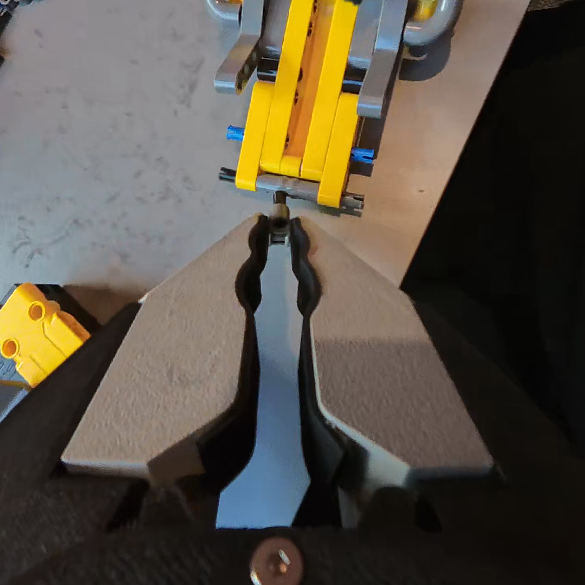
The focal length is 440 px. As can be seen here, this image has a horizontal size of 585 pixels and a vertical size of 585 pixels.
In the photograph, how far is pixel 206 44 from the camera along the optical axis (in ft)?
0.564

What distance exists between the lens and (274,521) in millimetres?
168

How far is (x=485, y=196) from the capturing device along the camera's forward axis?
26.0 centimetres

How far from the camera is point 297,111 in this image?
154mm

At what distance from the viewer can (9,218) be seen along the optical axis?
0.190 metres

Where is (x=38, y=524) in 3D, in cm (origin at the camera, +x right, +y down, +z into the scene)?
(-3.3, 3.0, 5.9)

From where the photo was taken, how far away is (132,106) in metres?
0.178

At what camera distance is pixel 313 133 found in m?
0.150

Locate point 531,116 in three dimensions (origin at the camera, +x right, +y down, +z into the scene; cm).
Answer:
(13.2, -9.9, 23.9)

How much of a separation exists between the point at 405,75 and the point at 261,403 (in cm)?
13.4

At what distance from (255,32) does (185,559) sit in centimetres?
15.8

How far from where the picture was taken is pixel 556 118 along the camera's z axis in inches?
9.21

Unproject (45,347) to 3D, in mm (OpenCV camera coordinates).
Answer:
(-85, 18, 149)

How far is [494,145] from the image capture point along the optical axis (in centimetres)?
24.9
